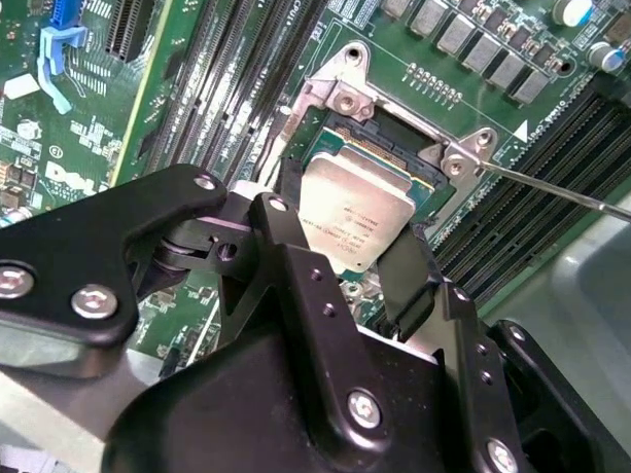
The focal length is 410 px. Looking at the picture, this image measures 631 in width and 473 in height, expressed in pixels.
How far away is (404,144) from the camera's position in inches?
5.86

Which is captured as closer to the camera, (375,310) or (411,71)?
(411,71)

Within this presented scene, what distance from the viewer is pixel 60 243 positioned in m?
0.067

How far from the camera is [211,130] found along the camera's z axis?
0.485ft

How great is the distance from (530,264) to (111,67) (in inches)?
7.23

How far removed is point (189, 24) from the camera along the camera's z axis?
0.121m

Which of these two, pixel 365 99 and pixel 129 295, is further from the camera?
pixel 365 99

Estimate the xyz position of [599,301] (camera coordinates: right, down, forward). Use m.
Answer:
(0.109, 0.025, 0.154)

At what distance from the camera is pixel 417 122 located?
0.452ft

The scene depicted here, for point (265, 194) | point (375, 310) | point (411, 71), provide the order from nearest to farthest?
point (265, 194), point (411, 71), point (375, 310)

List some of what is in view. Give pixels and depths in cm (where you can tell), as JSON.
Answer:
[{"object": "cpu", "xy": [357, 202], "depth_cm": 14.4}, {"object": "thin wire locking lever", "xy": [565, 192]}]

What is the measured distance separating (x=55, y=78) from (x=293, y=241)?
0.370ft

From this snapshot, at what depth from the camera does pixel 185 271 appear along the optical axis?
0.339ft

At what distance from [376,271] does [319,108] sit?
0.251 feet

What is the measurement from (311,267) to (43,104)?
12.9 cm

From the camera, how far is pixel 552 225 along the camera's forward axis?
0.166m

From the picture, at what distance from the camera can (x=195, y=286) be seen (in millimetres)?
196

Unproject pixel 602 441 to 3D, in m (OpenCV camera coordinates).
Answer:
(0.061, 0.044, 0.086)
